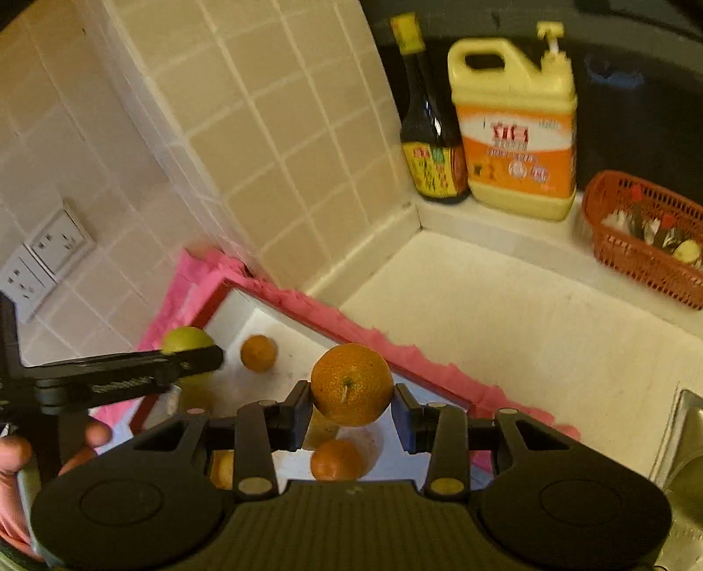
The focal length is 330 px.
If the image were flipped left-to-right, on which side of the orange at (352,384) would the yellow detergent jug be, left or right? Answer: Left
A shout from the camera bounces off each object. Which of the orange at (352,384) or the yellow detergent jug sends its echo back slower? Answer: The yellow detergent jug
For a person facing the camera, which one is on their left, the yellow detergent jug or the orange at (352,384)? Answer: The yellow detergent jug
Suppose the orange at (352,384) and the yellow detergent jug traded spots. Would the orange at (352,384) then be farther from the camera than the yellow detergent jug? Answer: Yes
